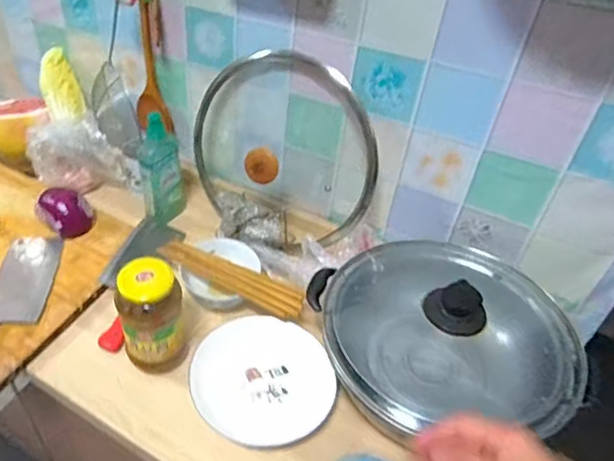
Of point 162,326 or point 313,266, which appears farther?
point 313,266

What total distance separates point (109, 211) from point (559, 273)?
0.73 meters

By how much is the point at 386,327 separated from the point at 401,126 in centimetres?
28.5

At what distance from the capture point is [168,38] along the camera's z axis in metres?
0.86

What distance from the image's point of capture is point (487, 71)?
691mm

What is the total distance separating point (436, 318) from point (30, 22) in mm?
963

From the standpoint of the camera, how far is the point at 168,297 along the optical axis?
2.160ft

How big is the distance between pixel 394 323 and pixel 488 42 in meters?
0.37

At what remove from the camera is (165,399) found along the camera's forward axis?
2.285 feet

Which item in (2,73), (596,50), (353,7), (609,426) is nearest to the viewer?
(596,50)

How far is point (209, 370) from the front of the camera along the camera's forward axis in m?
0.71

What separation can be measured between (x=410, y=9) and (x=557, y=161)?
267 mm

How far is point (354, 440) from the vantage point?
67.9 centimetres

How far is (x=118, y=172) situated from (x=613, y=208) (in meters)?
0.78

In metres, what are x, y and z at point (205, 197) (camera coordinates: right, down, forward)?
(-0.196, -0.063, 0.982)

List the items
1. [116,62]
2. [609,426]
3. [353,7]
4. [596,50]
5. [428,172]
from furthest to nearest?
1. [609,426]
2. [116,62]
3. [428,172]
4. [353,7]
5. [596,50]

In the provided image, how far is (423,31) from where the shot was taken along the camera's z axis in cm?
69.8

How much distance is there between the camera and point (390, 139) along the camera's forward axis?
0.80m

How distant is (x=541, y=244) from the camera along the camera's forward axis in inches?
31.48

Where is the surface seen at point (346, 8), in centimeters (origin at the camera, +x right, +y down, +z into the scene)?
(4.9, -29.7, 71.6)

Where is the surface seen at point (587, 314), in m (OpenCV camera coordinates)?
(0.390, 0.118, 0.826)

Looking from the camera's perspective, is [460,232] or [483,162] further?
[460,232]

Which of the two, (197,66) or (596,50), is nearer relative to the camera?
(596,50)
